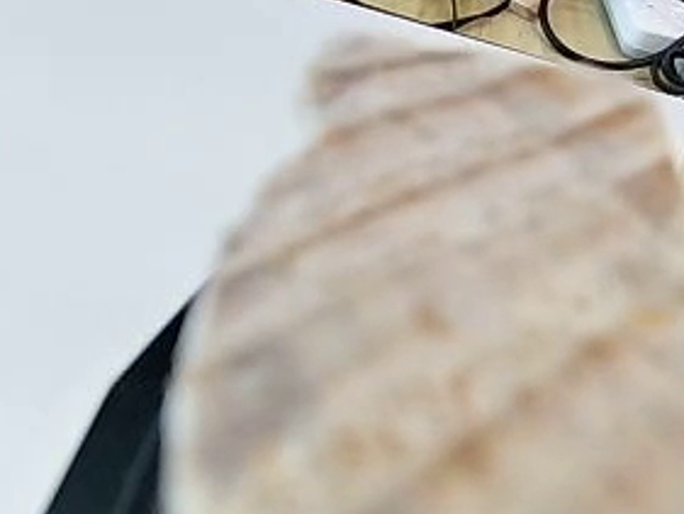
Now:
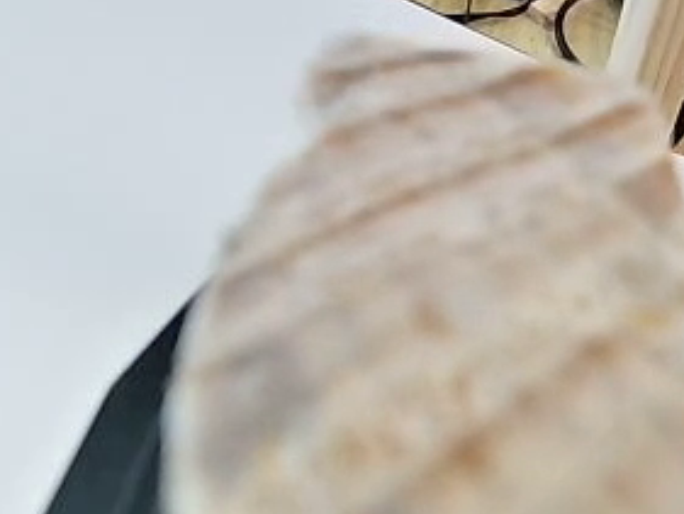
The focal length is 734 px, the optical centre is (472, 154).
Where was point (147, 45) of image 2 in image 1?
[161, 110]
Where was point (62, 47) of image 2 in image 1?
[78, 128]
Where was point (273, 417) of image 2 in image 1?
on the gripper
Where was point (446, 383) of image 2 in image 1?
on the gripper
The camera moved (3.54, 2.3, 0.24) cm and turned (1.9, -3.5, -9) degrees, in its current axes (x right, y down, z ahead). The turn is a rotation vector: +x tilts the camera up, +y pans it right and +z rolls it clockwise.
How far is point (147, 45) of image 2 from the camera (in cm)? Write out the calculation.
In image 1: (161, 110)
Lens distortion: small
Corrected for the turn = (161, 110) rotated by (-1.9, 3.5, 9) degrees = (222, 92)
Disparity in x = 222 - 147 = 75 px
Pixels from centre = 222 - 472 = -250 px
Depth = (focal length * move right - pixels from centre * move ahead) / disparity = (734 * 3.54 - (-250) * 0.24) / 75 = (2598.36 - (-60)) / 75 = 2658.36 / 75 = 35.4 cm
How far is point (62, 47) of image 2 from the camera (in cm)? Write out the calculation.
In image 1: (78, 128)
Lens distortion: small
Corrected for the turn = (78, 128) rotated by (-1.9, 3.5, 9) degrees = (141, 97)
Disparity in x = 141 - 62 = 79 px
Pixels from centre = 141 - 472 = -331 px
Depth = (focal length * move right - pixels from centre * move ahead) / disparity = (734 * 3.54 - (-331) * 0.24) / 79 = (2598.36 - (-79.44)) / 79 = 2677.8 / 79 = 33.9 cm
